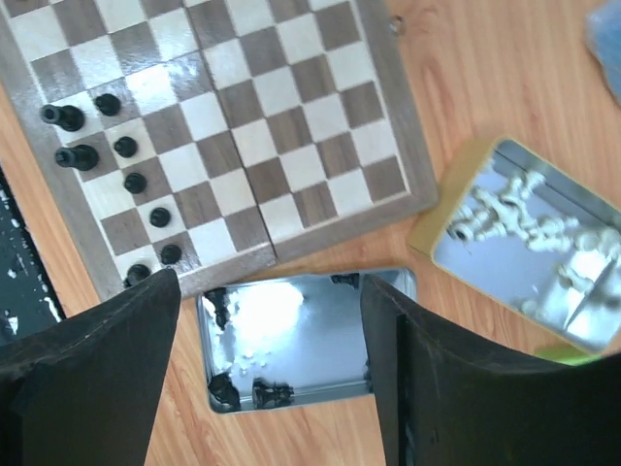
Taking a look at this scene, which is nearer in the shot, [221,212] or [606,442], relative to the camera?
[606,442]

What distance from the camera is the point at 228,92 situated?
1.015ft

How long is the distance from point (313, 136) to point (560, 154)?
0.233 m

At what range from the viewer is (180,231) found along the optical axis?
322 millimetres

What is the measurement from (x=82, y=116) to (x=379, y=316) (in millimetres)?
275

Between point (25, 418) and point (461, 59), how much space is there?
38.6 cm

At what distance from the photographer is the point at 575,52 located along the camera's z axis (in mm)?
375

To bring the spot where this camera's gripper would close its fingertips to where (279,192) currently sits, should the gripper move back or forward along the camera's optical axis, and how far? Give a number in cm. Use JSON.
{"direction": "forward", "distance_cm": 18.0}

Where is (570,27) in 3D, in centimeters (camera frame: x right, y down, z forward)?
(22.4, -17.7, 37.0)

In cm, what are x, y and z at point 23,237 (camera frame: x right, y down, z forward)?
(-23.7, 0.4, 32.8)

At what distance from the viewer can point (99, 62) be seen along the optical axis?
292 millimetres

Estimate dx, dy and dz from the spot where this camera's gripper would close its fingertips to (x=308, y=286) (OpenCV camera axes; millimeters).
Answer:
(13, 31, 223)

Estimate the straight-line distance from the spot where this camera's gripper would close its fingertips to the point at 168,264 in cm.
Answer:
19.7

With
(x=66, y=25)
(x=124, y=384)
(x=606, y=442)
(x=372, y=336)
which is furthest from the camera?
(x=66, y=25)

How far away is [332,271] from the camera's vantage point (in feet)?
1.224

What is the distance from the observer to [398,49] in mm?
326

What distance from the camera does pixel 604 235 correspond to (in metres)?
0.394

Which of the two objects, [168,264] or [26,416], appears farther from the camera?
[168,264]

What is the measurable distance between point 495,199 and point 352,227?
0.133 meters

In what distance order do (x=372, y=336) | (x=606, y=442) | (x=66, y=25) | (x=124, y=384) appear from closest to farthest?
(x=606, y=442), (x=124, y=384), (x=372, y=336), (x=66, y=25)

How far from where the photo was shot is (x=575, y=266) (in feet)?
1.338

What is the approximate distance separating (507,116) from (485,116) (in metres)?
0.021

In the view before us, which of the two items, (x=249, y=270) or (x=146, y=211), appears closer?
(x=146, y=211)

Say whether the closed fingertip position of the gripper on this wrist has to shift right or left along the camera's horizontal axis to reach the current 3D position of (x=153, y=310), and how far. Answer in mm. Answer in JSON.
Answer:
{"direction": "left", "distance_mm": 34}

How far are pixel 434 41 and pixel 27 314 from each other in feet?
1.358

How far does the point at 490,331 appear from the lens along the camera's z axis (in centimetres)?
41.0

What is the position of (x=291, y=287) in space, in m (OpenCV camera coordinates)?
(-0.017, 0.048, 0.370)
